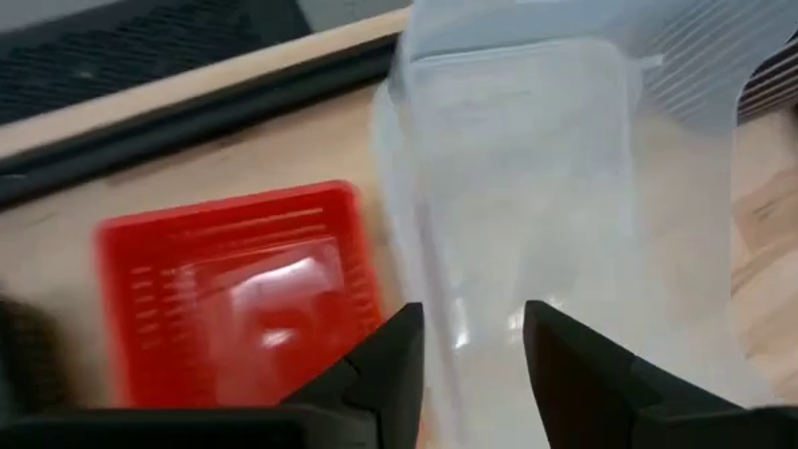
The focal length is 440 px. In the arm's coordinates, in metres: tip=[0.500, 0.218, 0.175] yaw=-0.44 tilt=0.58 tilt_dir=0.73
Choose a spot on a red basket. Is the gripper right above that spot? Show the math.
Red basket: at (237, 291)
Spot straight below the gripper: (384, 324)
Offset right in the image ≈ -0.086 m
Offset up in the image ≈ 0.019 m
Image right, in the arm's axes = (cos(yaw), sin(yaw)) = (cos(-0.44), sin(-0.44)) = (0.905, -0.426)
Image up, in the arm's axes = (-sin(yaw), cos(yaw)) = (0.426, 0.905)
Move = offset right × image right + offset up × image up = -0.086 × (0.905, -0.426) + 0.019 × (0.426, 0.905) = (-0.070, 0.054) m
Target = tip + move = (0.500, 0.218) + (-0.070, 0.054) = (0.430, 0.272) m
Distance to move = √((-0.070)² + 0.054²) = 0.088 m
Lined up (within 0.02 m)? 0.088 ≥ 0.02, so no
